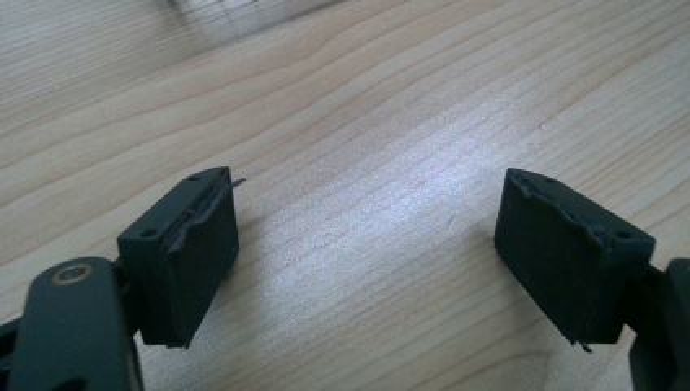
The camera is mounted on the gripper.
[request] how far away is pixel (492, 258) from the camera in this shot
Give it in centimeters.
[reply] Pixel (492, 258) sits about 10.4 cm away.
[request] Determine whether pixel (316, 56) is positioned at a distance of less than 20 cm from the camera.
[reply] yes
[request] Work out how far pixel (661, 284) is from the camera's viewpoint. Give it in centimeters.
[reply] The depth is 5.6 cm.
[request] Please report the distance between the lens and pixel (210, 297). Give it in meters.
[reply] About 0.076 m from the camera.
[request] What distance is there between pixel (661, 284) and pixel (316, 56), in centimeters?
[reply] I'd say 12.1 cm.
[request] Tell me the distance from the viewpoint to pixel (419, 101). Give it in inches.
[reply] It's roughly 5.0 in from the lens.
